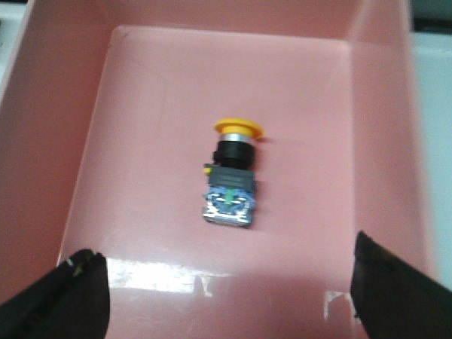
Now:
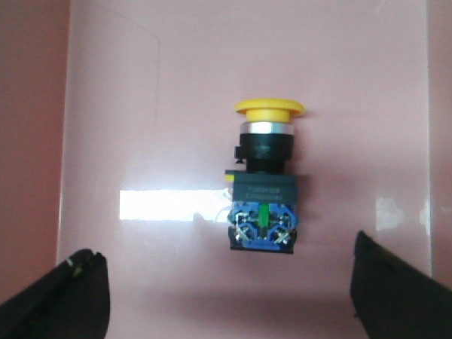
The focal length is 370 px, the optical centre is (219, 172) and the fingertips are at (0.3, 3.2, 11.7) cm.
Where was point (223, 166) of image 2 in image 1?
[203, 163]
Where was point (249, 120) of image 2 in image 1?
[224, 133]
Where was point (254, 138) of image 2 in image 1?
[227, 143]
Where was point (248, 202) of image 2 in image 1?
[218, 186]
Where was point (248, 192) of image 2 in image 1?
[219, 179]
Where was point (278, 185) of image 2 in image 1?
[241, 177]
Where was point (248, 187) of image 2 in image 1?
[219, 176]
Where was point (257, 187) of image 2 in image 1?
[226, 176]
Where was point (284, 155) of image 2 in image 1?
[247, 158]
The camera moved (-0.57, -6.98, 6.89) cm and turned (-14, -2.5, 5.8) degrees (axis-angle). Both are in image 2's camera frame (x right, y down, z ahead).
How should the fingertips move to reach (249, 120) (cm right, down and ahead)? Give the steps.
Same point in image 1: (224, 133)
Lens distortion: small
Corrected for the turn = (224, 133) rotated by (14, 2.5, -5.8) degrees = (232, 36)
Parallax in y = 36 - 120 = -84 px
Pixels from centre = 36 - 172 = -136 px
Depth = (focal length * move down - pixels from centre * move ahead) / parallax = (370 * (-6.98) - (-136) * 6.89) / (-84) = (-2582.6 - (-937.04)) / (-84) = -1645.56 / (-84) = 19.6 cm
Right of the camera = (x - centre x) * depth / focal length = (249 - 219) * 19.6 / 370 = 1.6 cm
Down from the camera = (y - centre y) * depth / focal length = (120 - 172) * 19.6 / 370 = -2.8 cm
Offset = (right, down, depth) - fingertips = (1.6, -2.8, 19.6) - (0.3, 3.2, 11.7) = (1.3, -6.0, 7.9) cm
Between the fingers? no
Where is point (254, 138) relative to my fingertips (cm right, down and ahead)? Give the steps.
Same point in image 1: (227, 143)
Lens distortion: small
Corrected for the turn = (227, 143) rotated by (14, 2.5, -5.8) degrees = (236, 47)
Parallax in y = 47 - 138 = -91 px
Pixels from centre = 47 - 172 = -125 px
Depth = (focal length * move down - pixels from centre * move ahead) / parallax = (370 * (-6.98) - (-125) * 6.89) / (-91) = (-2582.6 - (-861.25)) / (-91) = -1721.35 / (-91) = 18.9 cm
Right of the camera = (x - centre x) * depth / focal length = (254 - 219) * 18.9 / 370 = 1.8 cm
Down from the camera = (y - centre y) * depth / focal length = (138 - 172) * 18.9 / 370 = -1.7 cm
Offset = (right, down, depth) - fingertips = (1.8, -1.7, 18.9) - (0.3, 3.2, 11.7) = (1.5, -4.9, 7.2) cm
Between the fingers? no
